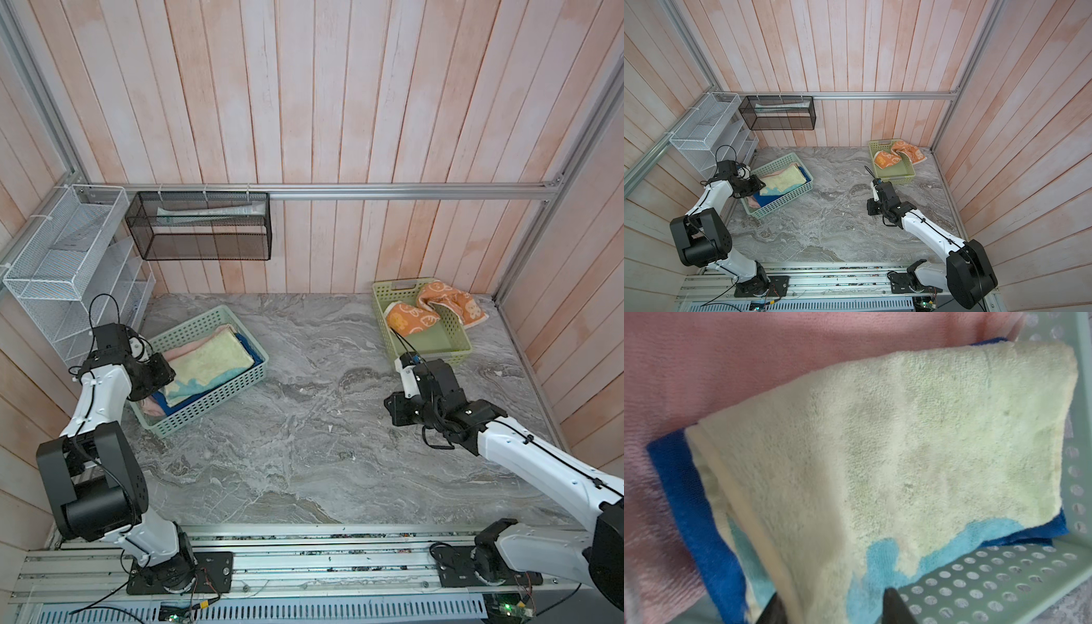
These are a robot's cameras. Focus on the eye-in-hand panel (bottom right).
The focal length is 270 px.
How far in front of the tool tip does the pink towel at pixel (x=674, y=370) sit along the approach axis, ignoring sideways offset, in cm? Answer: Roughly 8.8 centimetres.
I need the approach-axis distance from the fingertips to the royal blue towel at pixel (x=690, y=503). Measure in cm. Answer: The royal blue towel at pixel (x=690, y=503) is 4.9 centimetres ahead.
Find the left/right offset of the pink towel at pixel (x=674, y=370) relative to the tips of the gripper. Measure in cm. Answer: About 8.4 centimetres to the left, I think.
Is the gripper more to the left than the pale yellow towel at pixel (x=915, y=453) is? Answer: Yes.
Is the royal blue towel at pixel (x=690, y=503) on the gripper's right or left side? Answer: Going by the photo, left.
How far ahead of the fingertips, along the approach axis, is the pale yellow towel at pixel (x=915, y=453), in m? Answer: Roughly 0.090 metres ahead of the tips.
